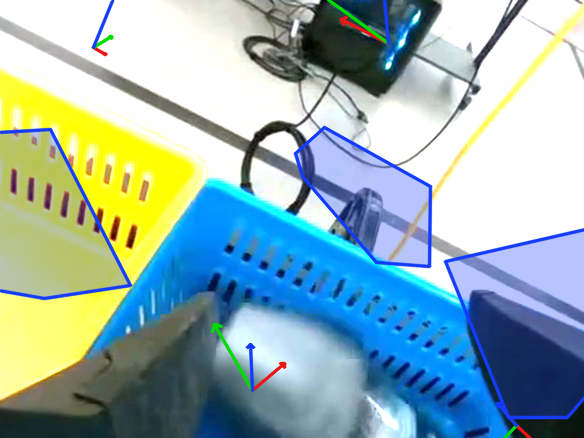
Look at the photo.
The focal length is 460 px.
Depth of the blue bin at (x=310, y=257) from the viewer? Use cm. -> Roughly 16.2 cm
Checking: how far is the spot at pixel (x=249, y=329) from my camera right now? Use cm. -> Roughly 14.4 cm
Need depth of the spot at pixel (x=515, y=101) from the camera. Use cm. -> Roughly 272.6 cm
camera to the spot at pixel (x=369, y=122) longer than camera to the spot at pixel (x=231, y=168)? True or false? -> True
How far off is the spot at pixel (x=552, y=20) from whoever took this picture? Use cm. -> Roughly 406.8 cm
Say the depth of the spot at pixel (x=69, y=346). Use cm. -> Roughly 10.1 cm
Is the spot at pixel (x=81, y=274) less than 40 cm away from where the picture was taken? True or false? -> True
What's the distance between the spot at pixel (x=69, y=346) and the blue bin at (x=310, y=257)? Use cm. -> Roughly 8.4 cm
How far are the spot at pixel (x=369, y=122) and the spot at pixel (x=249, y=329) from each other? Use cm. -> Roughly 190.2 cm
